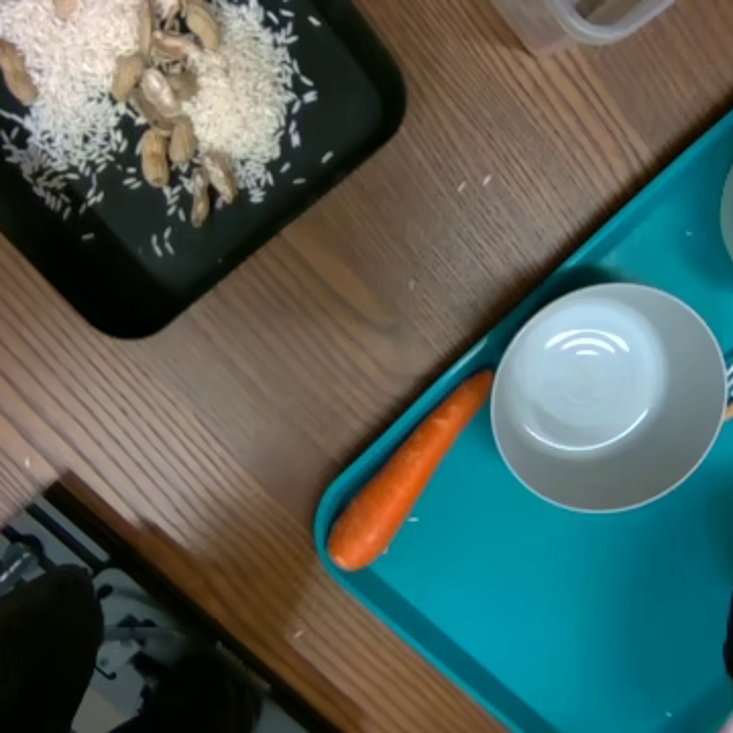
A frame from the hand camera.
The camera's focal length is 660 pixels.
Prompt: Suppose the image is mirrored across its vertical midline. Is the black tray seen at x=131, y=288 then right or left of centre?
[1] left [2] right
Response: [2]

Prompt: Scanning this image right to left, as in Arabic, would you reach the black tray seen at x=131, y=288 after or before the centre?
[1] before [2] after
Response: [2]

